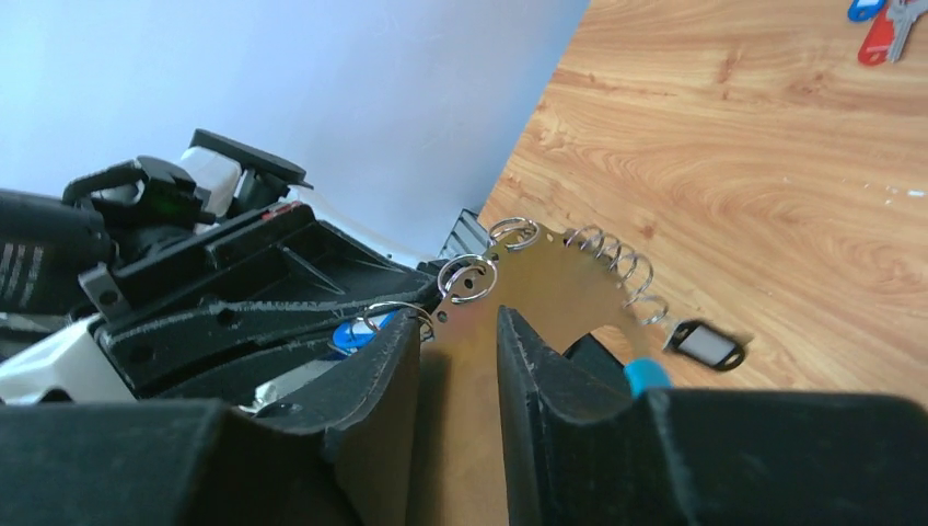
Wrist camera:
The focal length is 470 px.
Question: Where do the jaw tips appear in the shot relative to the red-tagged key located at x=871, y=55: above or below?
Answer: Below

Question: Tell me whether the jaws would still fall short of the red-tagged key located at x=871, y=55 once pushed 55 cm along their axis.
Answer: No

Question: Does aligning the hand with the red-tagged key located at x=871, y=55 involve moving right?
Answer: Yes

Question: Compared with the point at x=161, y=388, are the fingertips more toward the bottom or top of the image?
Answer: Top

